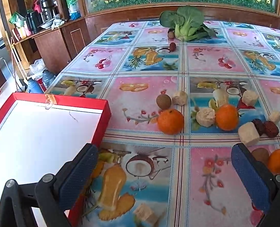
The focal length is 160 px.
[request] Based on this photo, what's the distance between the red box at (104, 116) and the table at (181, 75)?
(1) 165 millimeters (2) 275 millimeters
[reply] 1
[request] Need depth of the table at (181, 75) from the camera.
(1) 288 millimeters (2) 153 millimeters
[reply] 1
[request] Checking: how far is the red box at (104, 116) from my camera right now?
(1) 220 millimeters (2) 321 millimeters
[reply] 1
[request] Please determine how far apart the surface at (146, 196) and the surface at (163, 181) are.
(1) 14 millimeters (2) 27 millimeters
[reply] 2
